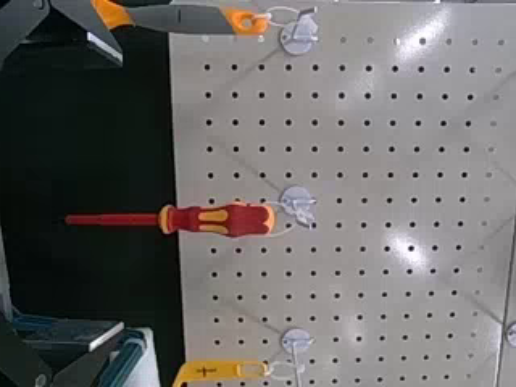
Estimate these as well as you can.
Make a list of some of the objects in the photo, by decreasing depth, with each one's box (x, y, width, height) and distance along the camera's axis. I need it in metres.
- metal pegboard hook: [281, 329, 33, 58], 0.422 m
- metal pegboard hook: [279, 185, 39, 42], 0.394 m
- metal pegboard hook: [279, 6, 40, 49], 0.363 m
- red yellow screwdriver: [64, 202, 212, 35], 0.308 m

